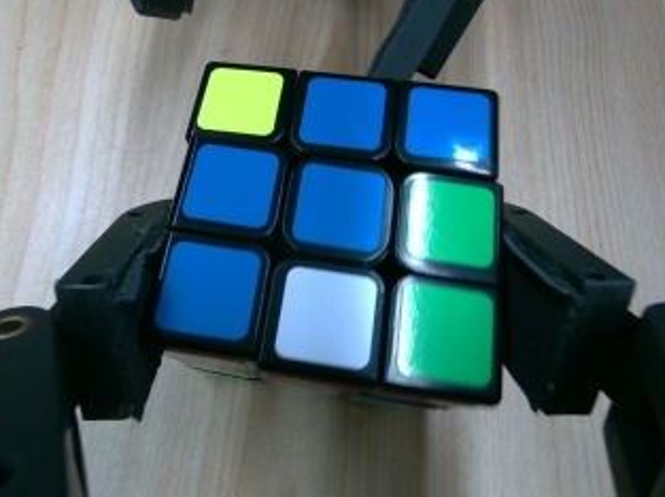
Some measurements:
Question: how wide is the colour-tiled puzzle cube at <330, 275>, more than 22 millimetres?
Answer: yes

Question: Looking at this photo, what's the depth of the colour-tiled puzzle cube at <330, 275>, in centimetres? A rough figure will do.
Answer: ~7 centimetres

